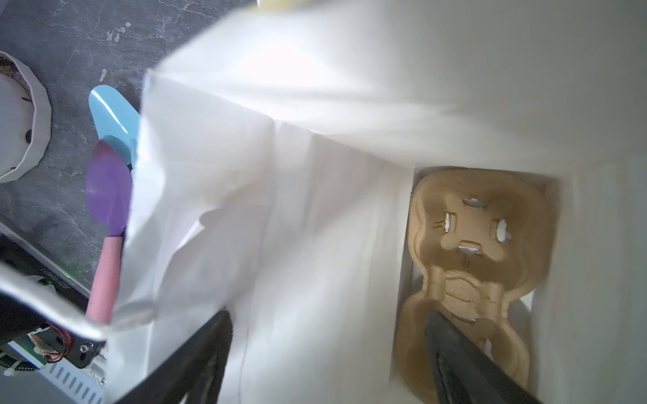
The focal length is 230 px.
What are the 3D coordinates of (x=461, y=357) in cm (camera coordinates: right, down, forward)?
(4.2, 4.4, 6.9)

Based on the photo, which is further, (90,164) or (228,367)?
(90,164)

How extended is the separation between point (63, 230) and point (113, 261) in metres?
0.09

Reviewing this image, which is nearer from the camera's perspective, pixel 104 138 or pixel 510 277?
pixel 510 277

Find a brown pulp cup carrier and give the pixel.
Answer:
(473, 245)

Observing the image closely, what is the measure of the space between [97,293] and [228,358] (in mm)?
316

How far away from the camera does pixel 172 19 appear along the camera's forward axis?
0.944 ft

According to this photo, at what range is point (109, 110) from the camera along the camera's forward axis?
10.92 inches

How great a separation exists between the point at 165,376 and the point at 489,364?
0.09 m

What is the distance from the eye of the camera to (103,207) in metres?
0.30

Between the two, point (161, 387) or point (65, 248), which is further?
point (65, 248)

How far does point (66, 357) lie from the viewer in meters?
0.31

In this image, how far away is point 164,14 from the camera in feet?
0.94

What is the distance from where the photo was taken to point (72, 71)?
0.30 meters

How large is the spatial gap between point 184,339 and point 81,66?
1.355 feet

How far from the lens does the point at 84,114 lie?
0.30 metres

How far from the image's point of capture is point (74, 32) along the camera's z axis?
300mm

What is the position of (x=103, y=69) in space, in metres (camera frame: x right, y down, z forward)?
(-0.289, -0.163, 0.299)
